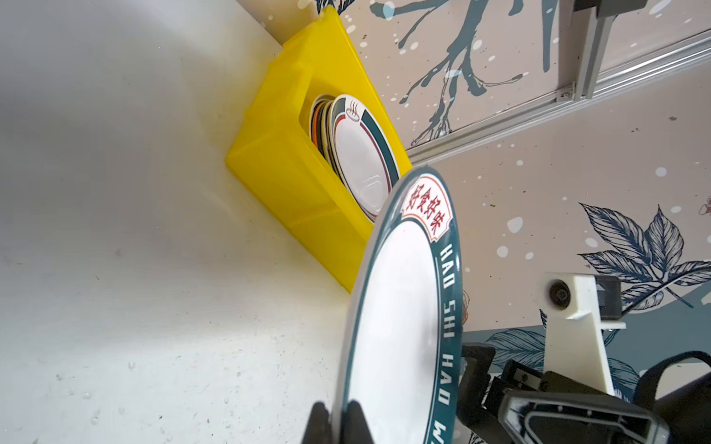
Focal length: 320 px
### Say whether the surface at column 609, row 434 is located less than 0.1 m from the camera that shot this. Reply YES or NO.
NO.

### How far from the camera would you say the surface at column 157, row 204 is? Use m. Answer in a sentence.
The range from the camera to the surface at column 157, row 204 is 0.243 m.

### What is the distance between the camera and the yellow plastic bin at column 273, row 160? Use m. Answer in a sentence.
The yellow plastic bin at column 273, row 160 has a depth from the camera of 0.299 m.

